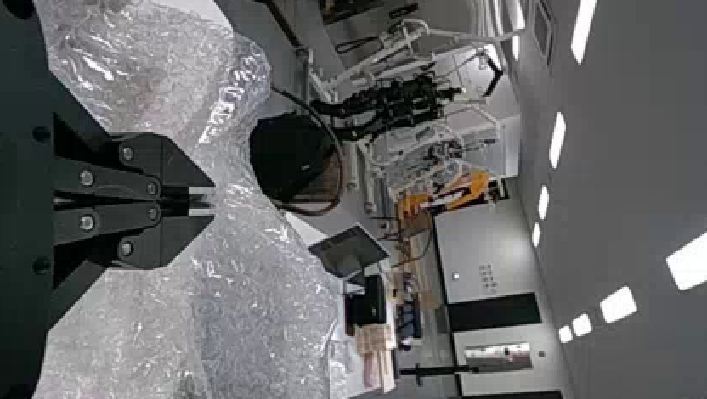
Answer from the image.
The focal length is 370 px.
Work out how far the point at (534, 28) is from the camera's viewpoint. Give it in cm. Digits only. 521.9
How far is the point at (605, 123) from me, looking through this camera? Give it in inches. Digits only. 145.5
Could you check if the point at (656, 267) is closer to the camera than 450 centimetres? yes
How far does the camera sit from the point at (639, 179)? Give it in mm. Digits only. 3214
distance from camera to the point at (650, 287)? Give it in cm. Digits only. 339.8
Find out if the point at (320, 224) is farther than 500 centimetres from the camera no
